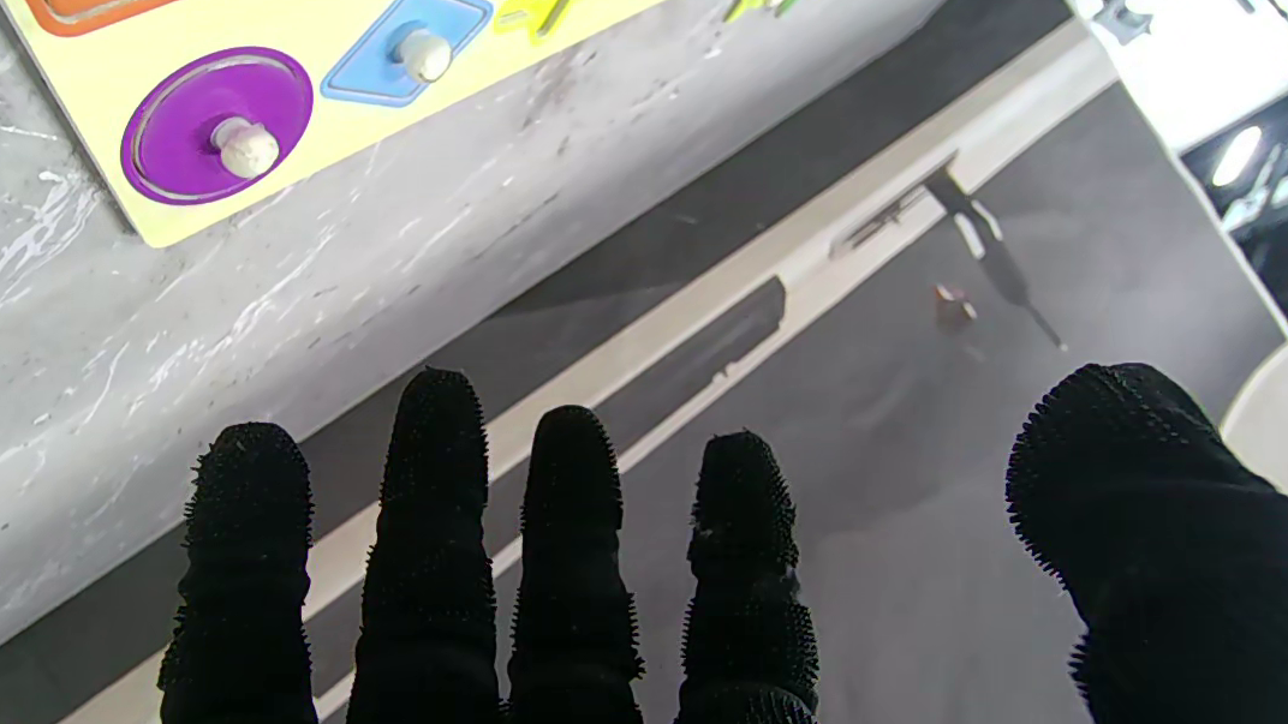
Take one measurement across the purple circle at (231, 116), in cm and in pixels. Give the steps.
Actual size ≈ 4.8 cm
Edge pixels: (129, 179), (305, 73)
Size in the image = √((305 - 129)² + (179 - 73)²) = 205 px
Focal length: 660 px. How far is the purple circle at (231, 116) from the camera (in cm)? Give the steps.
Depth = focal length × actual size / size in the image = 660 × 4.8 / 205 = 15.5 cm
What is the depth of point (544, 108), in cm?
28.2
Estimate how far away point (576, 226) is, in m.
0.50
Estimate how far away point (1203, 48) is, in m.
2.95
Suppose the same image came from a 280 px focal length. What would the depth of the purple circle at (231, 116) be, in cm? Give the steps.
Depth = focal length × actual size / size in the image = 280 × 4.8 / 205 = 6.6 cm
